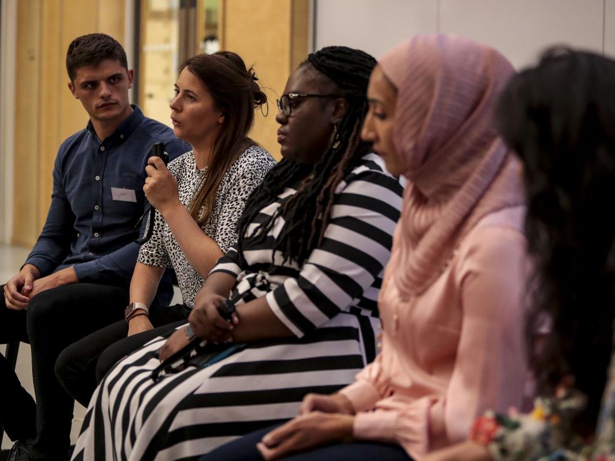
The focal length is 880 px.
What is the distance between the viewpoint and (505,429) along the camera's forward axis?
1.23m

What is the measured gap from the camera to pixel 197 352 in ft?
7.21

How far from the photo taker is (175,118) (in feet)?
9.53

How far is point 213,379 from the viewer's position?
2035 mm

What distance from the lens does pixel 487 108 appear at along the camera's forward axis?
1.54 m

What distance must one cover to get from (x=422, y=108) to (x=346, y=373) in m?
0.78

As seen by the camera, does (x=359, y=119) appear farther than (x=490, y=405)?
Yes

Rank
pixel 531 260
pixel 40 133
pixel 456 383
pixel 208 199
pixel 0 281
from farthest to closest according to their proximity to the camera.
pixel 40 133
pixel 0 281
pixel 208 199
pixel 456 383
pixel 531 260

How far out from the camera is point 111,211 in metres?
3.27

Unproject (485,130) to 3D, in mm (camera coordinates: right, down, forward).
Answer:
(315, -176, 1546)

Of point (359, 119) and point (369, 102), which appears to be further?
point (359, 119)

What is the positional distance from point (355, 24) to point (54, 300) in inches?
139

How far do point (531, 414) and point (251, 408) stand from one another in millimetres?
910

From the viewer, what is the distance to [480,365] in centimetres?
142

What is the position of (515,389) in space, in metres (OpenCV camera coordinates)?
(0.34, 0.26, 1.43)

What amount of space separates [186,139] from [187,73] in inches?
8.7

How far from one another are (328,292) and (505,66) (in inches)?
28.0

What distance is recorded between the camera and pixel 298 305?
2051 millimetres

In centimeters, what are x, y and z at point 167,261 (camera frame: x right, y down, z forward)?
(-48, 10, 301)

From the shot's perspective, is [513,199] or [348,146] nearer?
[513,199]

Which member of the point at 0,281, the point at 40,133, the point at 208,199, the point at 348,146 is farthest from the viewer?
the point at 40,133

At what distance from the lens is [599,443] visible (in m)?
1.03

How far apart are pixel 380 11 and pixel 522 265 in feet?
14.4
